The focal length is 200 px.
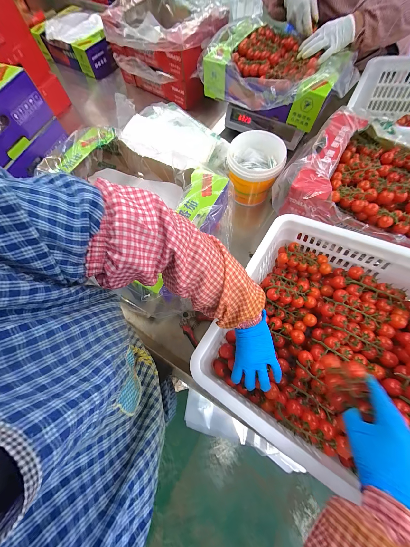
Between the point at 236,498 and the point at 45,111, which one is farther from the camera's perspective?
the point at 236,498

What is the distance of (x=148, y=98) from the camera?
99.3cm

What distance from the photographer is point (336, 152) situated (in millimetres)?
482

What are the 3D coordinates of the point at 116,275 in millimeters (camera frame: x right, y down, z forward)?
(-88, 2, 202)

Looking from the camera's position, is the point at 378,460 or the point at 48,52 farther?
the point at 48,52

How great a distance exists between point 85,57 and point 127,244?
1321 millimetres

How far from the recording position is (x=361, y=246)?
0.42 metres

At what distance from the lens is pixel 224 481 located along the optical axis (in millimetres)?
1008

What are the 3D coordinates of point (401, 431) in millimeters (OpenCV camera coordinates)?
(233, 187, 239)

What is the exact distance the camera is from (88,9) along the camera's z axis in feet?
3.28

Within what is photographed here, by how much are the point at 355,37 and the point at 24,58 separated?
3.677 ft

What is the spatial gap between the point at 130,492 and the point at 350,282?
504 millimetres

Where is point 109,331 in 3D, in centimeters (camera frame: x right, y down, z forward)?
(-9.7, 5.8, 20.5)

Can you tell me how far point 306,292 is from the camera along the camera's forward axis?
465mm

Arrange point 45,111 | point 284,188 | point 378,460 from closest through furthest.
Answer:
point 378,460 < point 284,188 < point 45,111

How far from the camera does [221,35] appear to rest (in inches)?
24.63

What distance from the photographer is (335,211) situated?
0.45 metres

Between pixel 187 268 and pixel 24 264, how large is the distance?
154 mm

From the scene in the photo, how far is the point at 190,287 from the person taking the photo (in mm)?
279

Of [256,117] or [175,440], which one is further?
[175,440]

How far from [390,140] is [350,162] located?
0.507 feet

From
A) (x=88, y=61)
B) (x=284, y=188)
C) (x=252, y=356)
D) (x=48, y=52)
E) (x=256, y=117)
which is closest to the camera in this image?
(x=252, y=356)

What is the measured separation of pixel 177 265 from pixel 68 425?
0.525 ft
